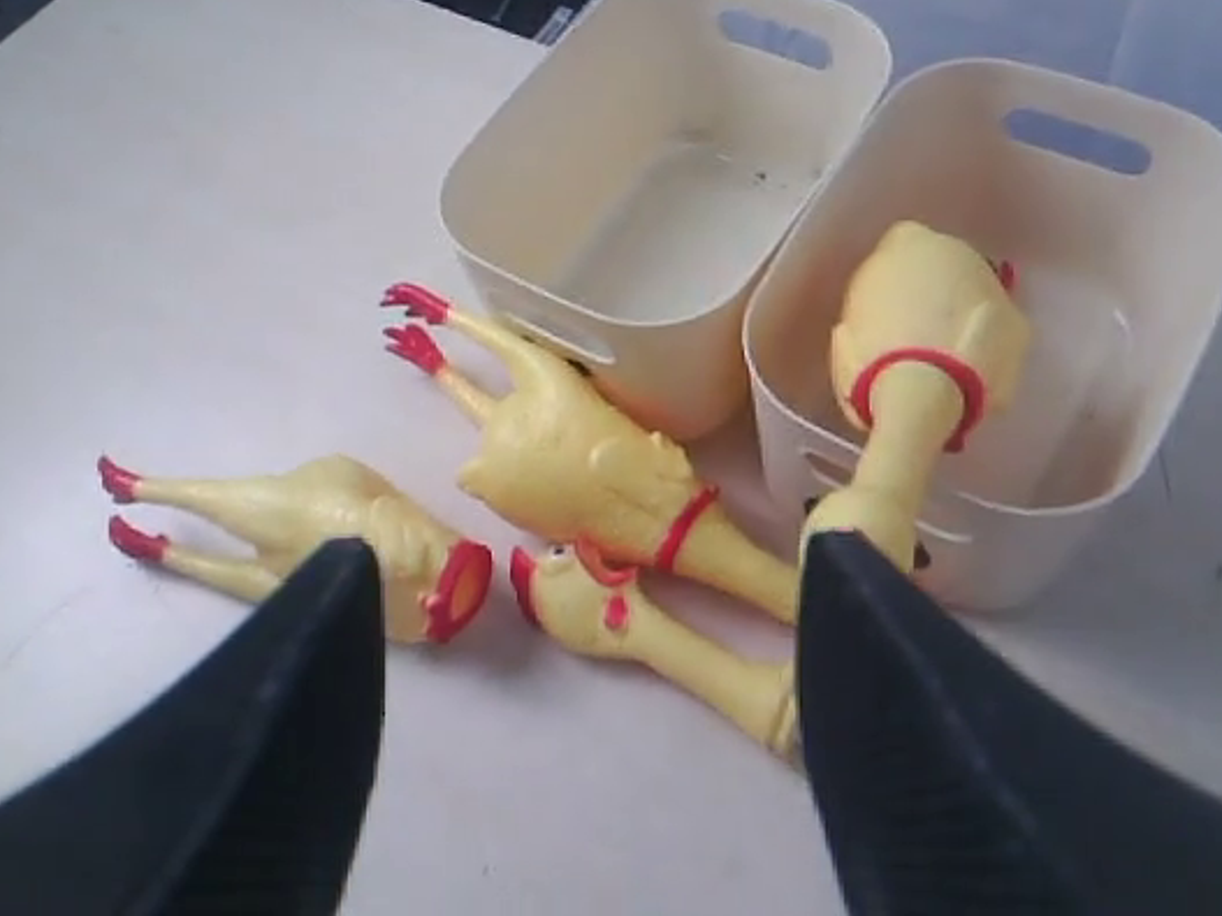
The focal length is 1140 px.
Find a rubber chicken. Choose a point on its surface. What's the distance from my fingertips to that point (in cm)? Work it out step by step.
Where the fingertips would meet: at (584, 613), depth: about 12.0 cm
Rubber chicken: at (930, 337), depth: about 50.3 cm
Forward = object depth - fingertip depth = 50.3 - 12.0 = 38.3 cm
Right of the fingertips: about 15.1 cm
Down from the fingertips: about -2.0 cm
Total distance = sqrt(forward^2 + right^2 + down^2) = sqrt(38.3^2 + 15.1^2 + (-2.0)^2) = 41.2 cm
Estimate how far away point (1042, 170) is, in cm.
63.2
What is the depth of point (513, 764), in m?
0.564
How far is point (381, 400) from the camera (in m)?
0.699
